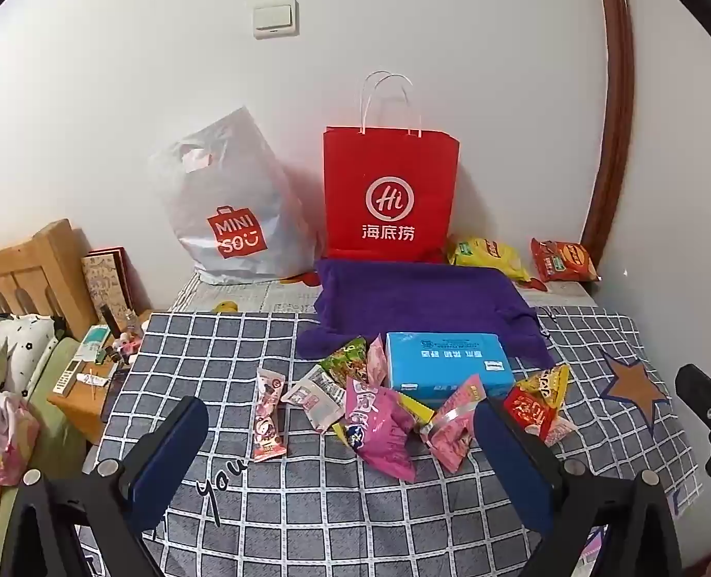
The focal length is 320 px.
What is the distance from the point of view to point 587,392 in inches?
14.67

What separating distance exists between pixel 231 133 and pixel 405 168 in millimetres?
285

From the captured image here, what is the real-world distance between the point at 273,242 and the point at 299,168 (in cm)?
19.1

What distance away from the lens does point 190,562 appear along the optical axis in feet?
0.61

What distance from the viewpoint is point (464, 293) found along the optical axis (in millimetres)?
568

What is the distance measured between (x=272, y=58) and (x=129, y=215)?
1.682ft

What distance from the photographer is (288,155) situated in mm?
606

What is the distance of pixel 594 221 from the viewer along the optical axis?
2.165 ft

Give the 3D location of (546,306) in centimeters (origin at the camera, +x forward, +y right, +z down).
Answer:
(54.8, 37.8, 2.9)

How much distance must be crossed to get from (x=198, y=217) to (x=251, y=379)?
30.3 cm

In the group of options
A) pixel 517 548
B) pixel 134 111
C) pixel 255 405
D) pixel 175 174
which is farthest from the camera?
pixel 134 111

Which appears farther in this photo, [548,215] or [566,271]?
[548,215]

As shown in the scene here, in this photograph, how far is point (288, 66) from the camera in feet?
1.65

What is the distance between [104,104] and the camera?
474 mm

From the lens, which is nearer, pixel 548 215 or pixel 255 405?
pixel 255 405

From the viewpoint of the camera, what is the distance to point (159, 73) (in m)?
0.47

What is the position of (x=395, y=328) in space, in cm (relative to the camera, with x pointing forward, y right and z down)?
(48.5, 6.1, 6.1)

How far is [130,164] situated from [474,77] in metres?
0.79

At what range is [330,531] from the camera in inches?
9.27

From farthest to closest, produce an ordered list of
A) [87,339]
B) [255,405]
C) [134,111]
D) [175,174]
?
[87,339] → [134,111] → [175,174] → [255,405]

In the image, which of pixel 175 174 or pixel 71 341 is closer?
pixel 175 174

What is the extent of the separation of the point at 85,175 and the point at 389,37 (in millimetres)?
789

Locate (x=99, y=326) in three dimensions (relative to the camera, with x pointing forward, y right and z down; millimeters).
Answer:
(695, -740, 96)
